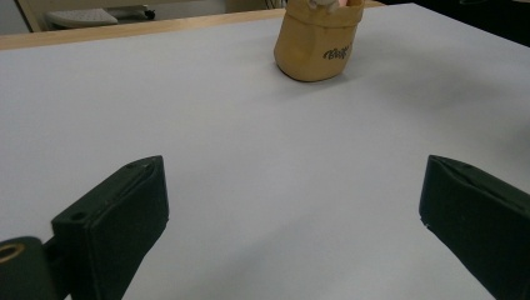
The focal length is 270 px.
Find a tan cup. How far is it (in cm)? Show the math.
Pixel: (316, 31)
Edges: (281, 25), (352, 46)
Span in the image = sqrt((352 - 281)**2 + (46 - 25)**2) = 74 px
Physical span ~ 7.7 cm
Depth = focal length * physical span / span in the image = 270 * 7.7 / 74 = 28.1 cm
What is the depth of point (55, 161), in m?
0.18
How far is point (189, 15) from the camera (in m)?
2.04
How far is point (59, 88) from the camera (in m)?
0.24
